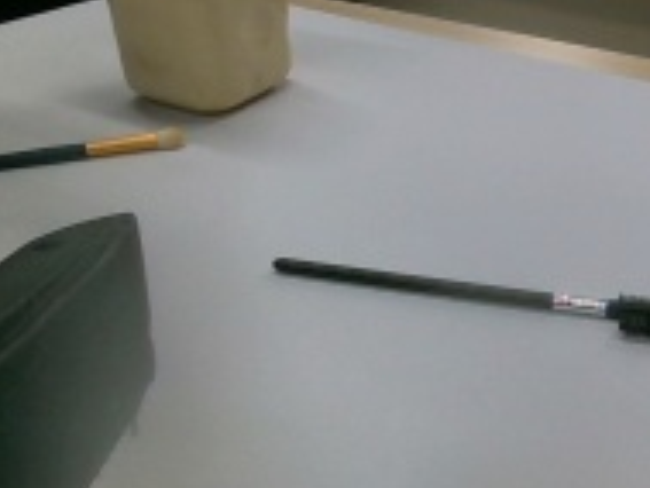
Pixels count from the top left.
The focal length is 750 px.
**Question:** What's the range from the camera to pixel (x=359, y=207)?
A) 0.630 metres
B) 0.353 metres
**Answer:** B

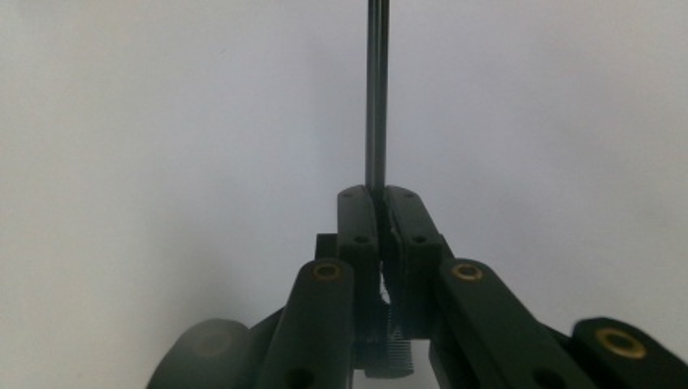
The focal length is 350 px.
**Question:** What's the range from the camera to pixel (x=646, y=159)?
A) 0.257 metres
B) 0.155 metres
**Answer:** B

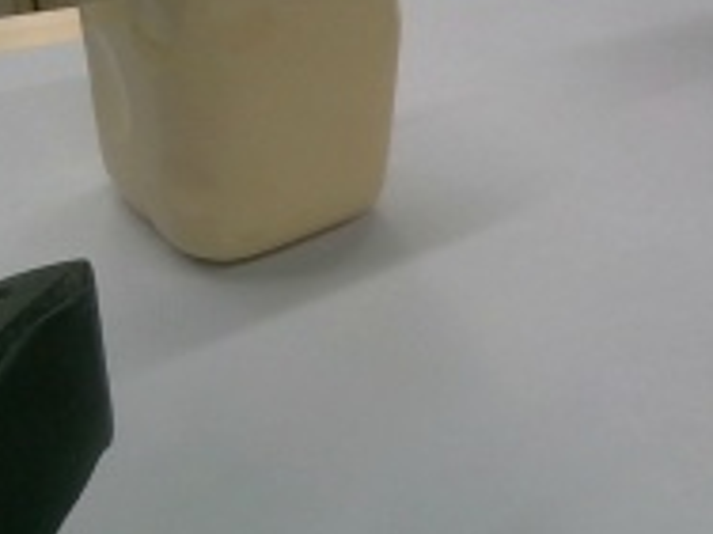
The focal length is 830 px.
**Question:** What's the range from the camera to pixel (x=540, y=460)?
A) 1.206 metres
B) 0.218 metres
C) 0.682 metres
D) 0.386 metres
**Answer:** B

